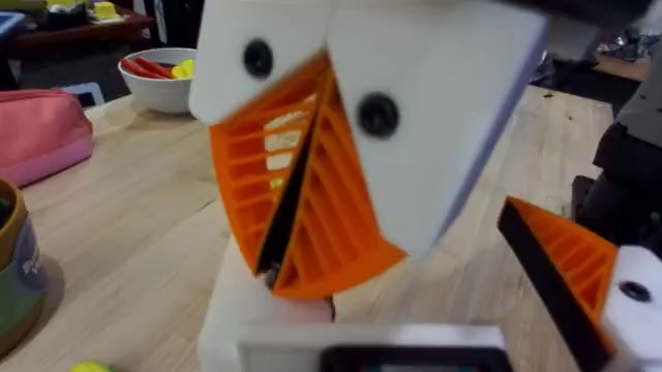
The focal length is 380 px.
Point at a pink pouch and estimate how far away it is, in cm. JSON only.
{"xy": [44, 123], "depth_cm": 44.4}
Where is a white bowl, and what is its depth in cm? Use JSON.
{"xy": [161, 93], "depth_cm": 55.0}
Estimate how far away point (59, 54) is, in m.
3.100
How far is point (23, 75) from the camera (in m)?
2.715
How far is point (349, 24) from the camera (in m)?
0.100
